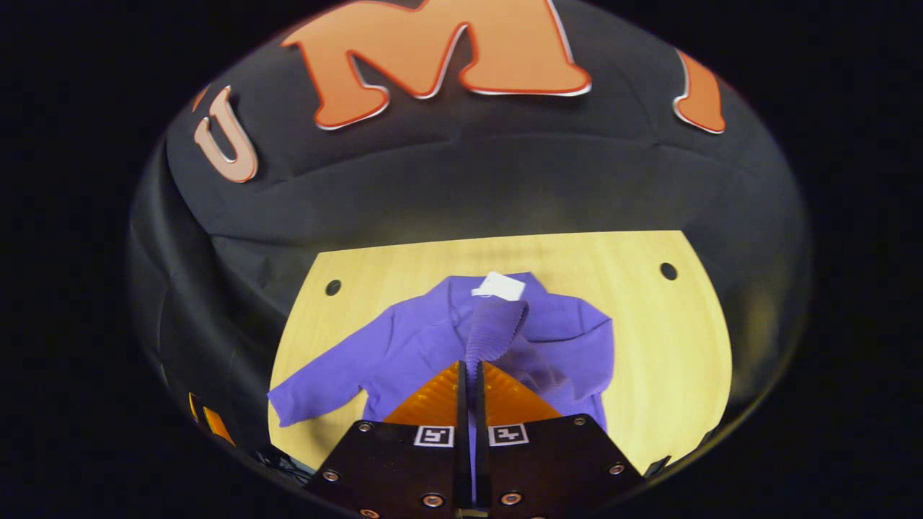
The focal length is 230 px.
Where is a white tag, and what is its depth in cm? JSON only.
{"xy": [499, 286], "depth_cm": 45.2}
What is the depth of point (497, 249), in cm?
53.7
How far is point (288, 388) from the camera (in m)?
0.345
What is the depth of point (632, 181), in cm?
31.5
